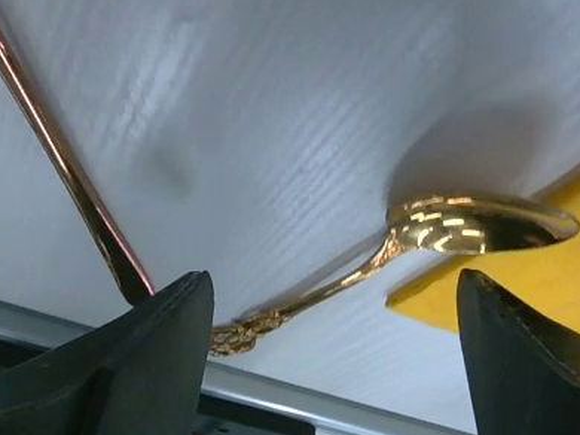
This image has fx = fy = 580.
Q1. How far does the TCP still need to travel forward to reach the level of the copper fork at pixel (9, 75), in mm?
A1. 21 millimetres

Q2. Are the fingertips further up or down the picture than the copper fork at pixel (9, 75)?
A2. down

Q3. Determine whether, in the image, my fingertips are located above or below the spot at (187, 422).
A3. above

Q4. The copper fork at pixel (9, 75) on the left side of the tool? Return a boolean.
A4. true

